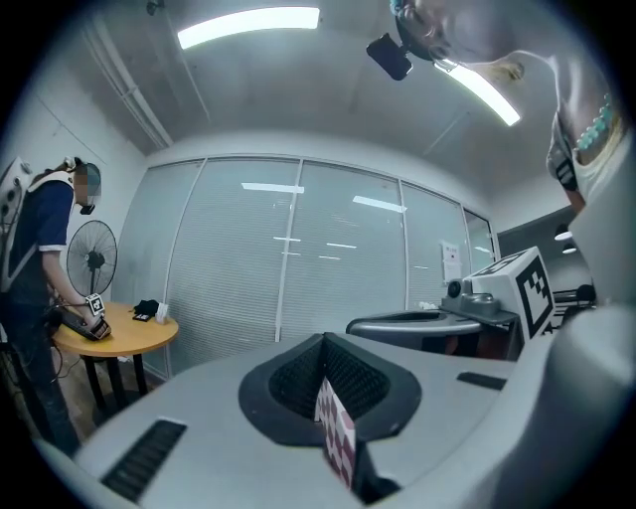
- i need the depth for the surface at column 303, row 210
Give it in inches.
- Roughly 49.8 in.
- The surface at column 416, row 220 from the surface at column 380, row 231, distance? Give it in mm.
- Roughly 490 mm.
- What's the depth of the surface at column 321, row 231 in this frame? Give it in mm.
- Roughly 1247 mm.
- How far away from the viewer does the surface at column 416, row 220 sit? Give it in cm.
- Roughly 139.2 cm.
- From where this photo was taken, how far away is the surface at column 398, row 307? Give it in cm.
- Roughly 119.7 cm.
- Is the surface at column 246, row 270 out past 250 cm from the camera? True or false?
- False.
